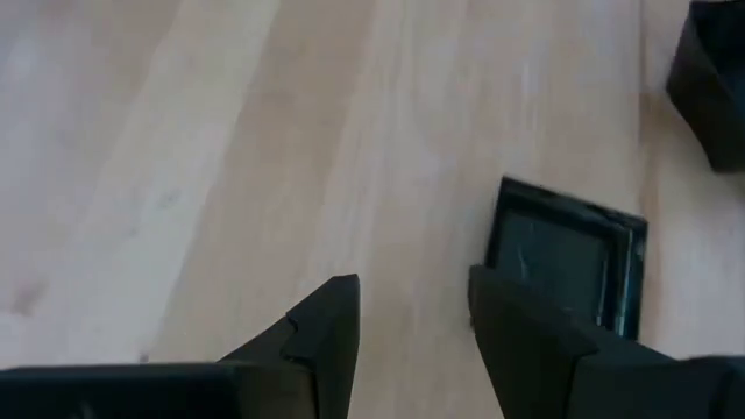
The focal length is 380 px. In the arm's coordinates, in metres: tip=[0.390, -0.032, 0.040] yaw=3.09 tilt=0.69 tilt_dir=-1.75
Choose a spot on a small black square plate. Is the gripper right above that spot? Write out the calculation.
Small black square plate: at (565, 242)
Going straight down, the gripper lands at: (388, 297)
Error right in the image: about 0.074 m
Error up in the image: about 0.023 m
Image right, in the arm's axes = (cos(yaw), sin(yaw)) = (cos(3.09), sin(3.09)) = (-0.999, 0.052)
Image up, in the arm's axes = (-sin(yaw), cos(yaw)) = (-0.052, -0.999)
Move = error right * image right + error up * image up = 0.074 * (-0.999, 0.052) + 0.023 * (-0.052, -0.999) = (-0.075, -0.019) m
Target = tip + move = (0.390, -0.032) + (-0.075, -0.019) = (0.315, -0.051) m
Distance to move = sqrt((-0.075)^2 + (-0.019)^2) = 0.077 m
Lined up (within 0.02 m)? 0.077 >= 0.02, so no
